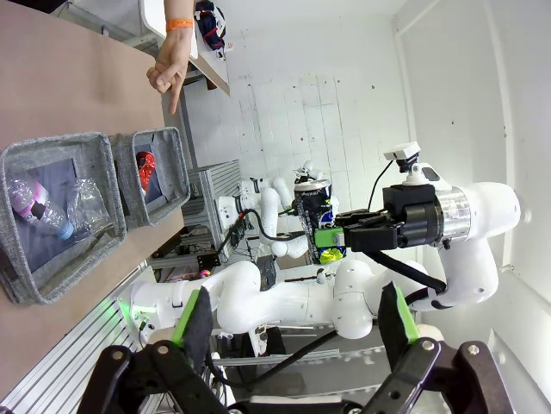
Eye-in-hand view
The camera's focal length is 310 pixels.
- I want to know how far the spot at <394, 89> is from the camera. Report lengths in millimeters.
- 3334 mm
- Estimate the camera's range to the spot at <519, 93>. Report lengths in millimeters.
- 1468 mm
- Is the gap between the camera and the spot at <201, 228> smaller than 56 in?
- No
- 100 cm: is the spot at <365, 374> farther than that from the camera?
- Yes
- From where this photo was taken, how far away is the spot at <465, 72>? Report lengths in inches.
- 81 in
